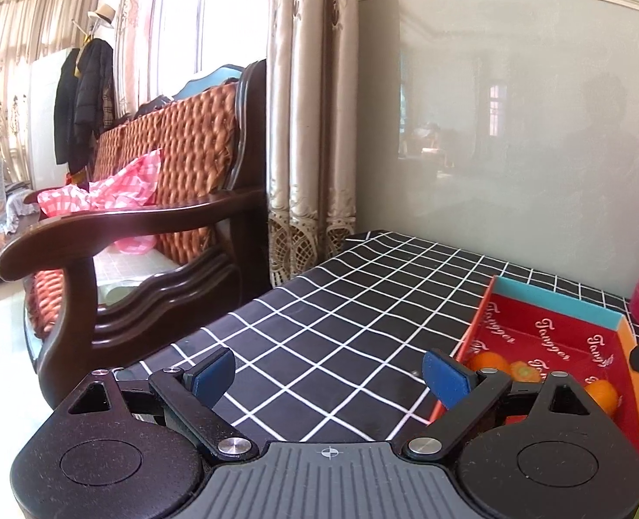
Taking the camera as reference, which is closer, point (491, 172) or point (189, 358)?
point (189, 358)

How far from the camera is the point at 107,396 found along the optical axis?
0.228 feet

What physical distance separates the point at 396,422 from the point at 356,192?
0.543 metres

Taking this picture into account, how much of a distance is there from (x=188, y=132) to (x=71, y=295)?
55.0 centimetres

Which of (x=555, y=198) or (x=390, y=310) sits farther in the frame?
(x=555, y=198)

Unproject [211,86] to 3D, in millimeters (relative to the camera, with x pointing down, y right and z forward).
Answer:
(-482, -301, 776)

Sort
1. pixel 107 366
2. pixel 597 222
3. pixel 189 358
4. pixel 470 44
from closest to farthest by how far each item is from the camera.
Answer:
pixel 189 358 < pixel 597 222 < pixel 470 44 < pixel 107 366

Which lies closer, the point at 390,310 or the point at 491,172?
the point at 390,310

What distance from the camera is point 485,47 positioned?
42.6 cm

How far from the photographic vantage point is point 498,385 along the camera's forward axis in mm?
80

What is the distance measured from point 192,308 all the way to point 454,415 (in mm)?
639

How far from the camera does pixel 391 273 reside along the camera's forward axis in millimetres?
444

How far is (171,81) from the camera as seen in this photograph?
1219 millimetres

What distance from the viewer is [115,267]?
665mm

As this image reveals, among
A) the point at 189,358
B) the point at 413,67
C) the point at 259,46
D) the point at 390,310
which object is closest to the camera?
the point at 189,358

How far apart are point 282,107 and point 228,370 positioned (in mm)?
539

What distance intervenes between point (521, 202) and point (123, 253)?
3.072 ft

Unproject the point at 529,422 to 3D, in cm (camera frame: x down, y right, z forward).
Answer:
(3.9, 5.0, 5.8)

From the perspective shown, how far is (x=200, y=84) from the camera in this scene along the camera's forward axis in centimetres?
84.1

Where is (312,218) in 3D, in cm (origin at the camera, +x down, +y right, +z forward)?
(-7.6, -1.3, 60.4)

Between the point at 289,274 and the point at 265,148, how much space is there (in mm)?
289

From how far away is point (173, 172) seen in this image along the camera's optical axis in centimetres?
83.7

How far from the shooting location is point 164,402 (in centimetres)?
7.4
